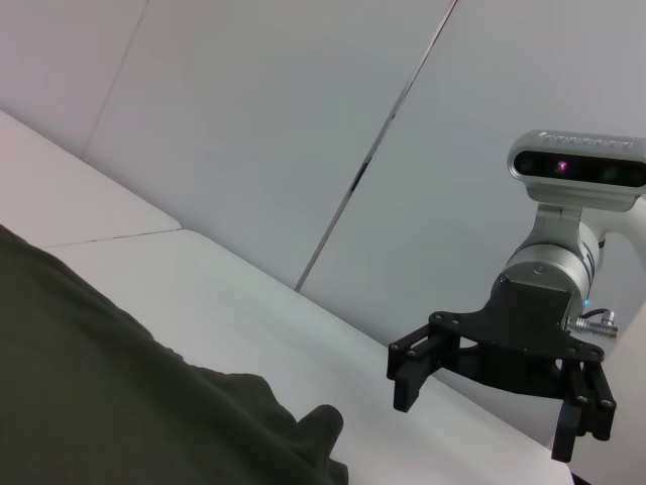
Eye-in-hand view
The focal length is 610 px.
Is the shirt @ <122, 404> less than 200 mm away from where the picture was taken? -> No.
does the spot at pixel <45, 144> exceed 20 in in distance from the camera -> Yes.
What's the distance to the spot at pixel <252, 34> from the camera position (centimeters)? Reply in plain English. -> Relative to the camera, the spot at pixel <252, 34> sits at a depth of 76.4 cm.
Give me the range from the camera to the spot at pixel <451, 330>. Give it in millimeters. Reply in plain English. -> In camera coordinates, the spot at pixel <451, 330> has a depth of 389 mm.
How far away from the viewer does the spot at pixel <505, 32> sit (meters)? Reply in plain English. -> The camera is separated from the spot at pixel <505, 32> by 0.690 m.
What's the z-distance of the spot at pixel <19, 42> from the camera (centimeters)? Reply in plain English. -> From where the picture was taken, the spot at pixel <19, 42> is about 84.4 cm away.
